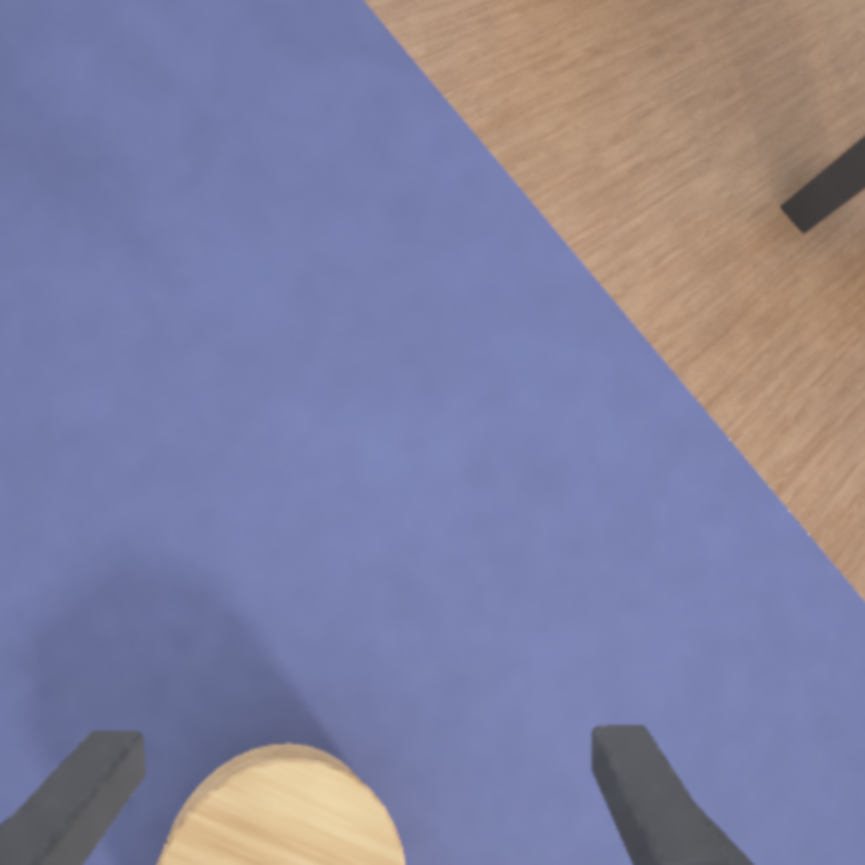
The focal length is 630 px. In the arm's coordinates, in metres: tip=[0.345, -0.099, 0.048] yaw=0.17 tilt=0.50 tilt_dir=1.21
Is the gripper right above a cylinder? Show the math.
Cylinder: pixel (281, 846)
Spot straight below the gripper: (325, 719)
Error right in the picture ≈ -0.011 m
Error up in the picture ≈ -0.021 m
Picture right, in the arm's axes = (cos(yaw), sin(yaw)) = (cos(0.17), sin(0.17)) = (0.986, 0.169)
Picture up, in the arm's axes = (-sin(yaw), cos(yaw)) = (-0.169, 0.986)
Move = error right * picture right + error up * picture up = -0.011 * (0.986, 0.169) + (-0.021) * (-0.169, 0.986) = (-0.007, -0.023) m
Goal = tip + move = (0.345, -0.099) + (-0.007, -0.023) = (0.338, -0.122) m
Length of the move = sqrt((-0.007)^2 + (-0.023)^2) = 0.024 m
Lined up (within 0.02 m)? 0.024 >= 0.02, so no
